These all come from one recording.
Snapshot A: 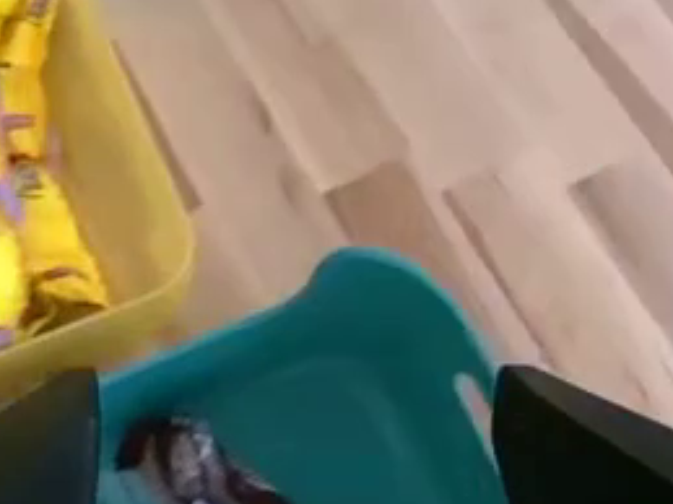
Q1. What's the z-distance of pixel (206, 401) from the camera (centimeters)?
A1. 30.6 cm.

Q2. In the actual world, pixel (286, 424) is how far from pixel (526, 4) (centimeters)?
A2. 21.7 cm.

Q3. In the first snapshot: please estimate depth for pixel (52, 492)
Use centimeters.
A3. 8.2 cm.

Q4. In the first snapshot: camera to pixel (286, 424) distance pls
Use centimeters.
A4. 31.4 cm.

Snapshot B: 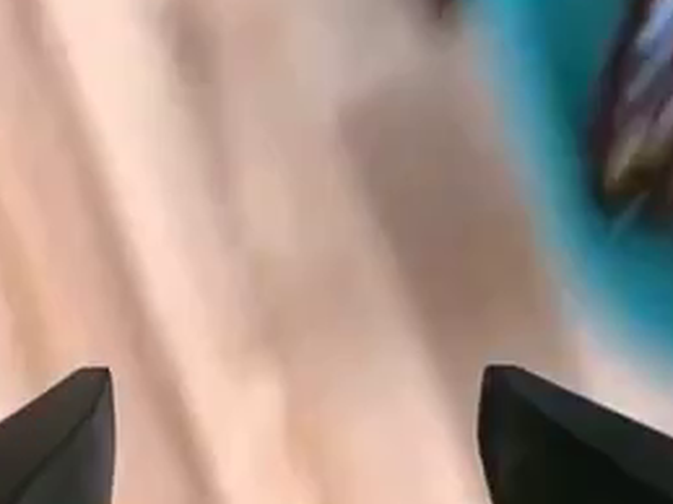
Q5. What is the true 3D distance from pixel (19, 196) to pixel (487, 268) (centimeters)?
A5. 17.9 cm.

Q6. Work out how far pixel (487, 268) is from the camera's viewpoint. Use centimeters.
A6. 28.0 cm.

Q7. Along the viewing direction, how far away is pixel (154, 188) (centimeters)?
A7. 30.5 cm.

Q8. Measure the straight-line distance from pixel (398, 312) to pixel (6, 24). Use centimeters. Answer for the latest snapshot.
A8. 18.6 cm.

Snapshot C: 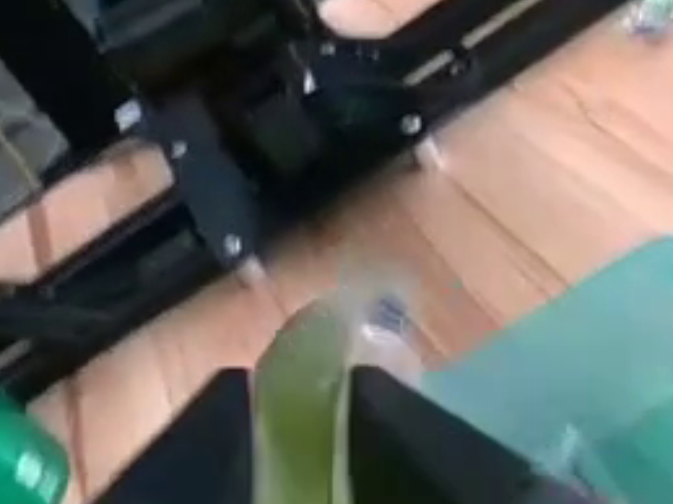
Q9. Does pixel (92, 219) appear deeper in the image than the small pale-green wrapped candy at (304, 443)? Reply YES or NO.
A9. YES.

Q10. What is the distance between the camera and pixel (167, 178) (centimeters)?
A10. 52.7 cm.

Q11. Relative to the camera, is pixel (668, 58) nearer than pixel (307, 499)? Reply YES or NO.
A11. NO.

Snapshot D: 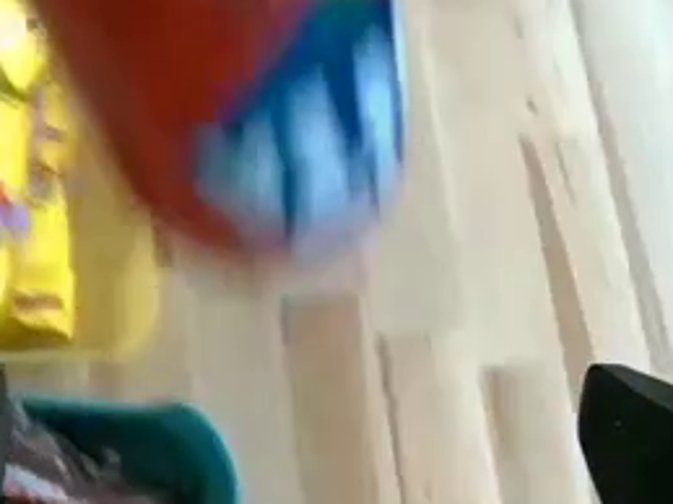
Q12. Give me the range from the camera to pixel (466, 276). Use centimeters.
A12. 41.7 cm.

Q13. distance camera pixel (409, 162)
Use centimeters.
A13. 42.4 cm.

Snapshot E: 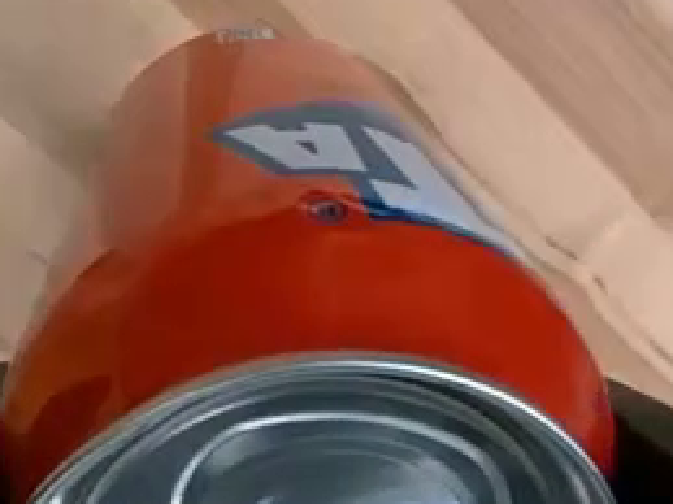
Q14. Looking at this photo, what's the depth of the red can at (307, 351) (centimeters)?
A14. 7.0 cm.

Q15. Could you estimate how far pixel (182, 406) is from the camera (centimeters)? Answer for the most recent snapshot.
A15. 6.9 cm.

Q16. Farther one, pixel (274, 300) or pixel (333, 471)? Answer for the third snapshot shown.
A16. Pixel (274, 300).

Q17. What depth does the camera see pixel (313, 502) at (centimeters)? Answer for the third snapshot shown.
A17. 11.5 cm.

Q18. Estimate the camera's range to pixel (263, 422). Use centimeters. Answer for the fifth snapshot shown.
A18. 7.2 cm.

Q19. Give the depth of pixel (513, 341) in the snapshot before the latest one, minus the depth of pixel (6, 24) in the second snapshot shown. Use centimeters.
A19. 9.9 cm.

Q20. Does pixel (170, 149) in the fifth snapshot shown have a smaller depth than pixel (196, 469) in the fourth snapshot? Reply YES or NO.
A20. YES.

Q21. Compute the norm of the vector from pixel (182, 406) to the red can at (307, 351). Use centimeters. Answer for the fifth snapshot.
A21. 1.1 cm.

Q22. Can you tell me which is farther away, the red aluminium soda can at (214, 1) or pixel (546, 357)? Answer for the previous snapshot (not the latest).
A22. Pixel (546, 357).

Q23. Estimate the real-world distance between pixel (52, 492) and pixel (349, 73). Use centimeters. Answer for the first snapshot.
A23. 30.8 cm.

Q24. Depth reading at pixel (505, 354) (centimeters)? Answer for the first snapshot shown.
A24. 33.6 cm.

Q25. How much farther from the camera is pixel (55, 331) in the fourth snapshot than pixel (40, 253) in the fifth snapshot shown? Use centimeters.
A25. 15.0 cm.

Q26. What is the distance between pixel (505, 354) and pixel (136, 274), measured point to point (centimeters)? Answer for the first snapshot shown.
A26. 14.7 cm.

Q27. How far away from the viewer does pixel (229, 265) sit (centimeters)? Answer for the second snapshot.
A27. 30.1 cm.

